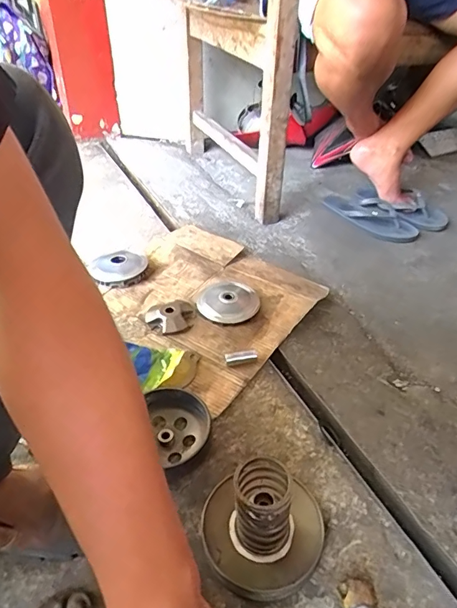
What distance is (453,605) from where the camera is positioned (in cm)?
47.4

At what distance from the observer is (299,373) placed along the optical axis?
729 mm

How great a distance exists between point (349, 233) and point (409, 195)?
252 mm

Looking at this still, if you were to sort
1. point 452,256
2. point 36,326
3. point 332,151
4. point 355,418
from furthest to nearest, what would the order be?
point 332,151 → point 452,256 → point 355,418 → point 36,326

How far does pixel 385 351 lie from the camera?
83.8 centimetres

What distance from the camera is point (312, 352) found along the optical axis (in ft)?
2.543

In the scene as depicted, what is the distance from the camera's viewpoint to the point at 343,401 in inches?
27.63

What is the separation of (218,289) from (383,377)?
13.42 inches

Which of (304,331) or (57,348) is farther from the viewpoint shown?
(304,331)

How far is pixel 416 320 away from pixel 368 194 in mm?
569

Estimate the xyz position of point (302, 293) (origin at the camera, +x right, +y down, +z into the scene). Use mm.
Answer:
(145, -21, 889)

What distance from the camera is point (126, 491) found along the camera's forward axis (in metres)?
0.260

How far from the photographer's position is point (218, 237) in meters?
1.070

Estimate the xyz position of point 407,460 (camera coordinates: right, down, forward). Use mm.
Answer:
(243, 214, 613)

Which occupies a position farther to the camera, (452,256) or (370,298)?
(452,256)

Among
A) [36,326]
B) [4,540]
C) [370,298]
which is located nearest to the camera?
[36,326]

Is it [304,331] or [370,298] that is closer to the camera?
[304,331]

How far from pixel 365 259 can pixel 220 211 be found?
16.44 inches

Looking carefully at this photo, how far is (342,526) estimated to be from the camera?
21.17 inches

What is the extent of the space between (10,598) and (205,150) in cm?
151.3

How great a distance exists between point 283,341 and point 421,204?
72.8 centimetres

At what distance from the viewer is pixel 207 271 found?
3.137 ft

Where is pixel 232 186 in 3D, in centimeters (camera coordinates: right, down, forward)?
(1.3, -38.5, 148.1)
